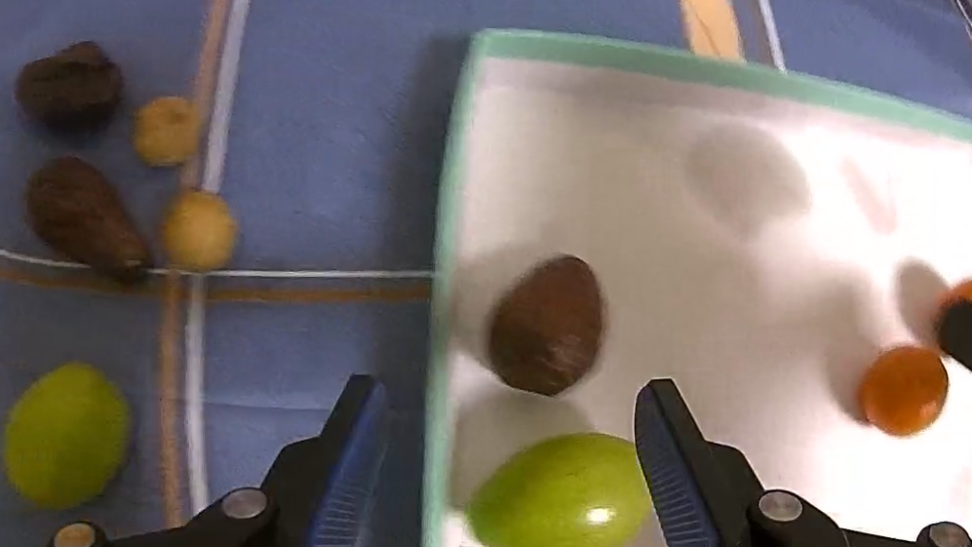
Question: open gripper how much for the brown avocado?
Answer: 0.04 m

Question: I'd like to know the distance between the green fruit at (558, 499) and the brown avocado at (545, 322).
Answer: 0.05 m

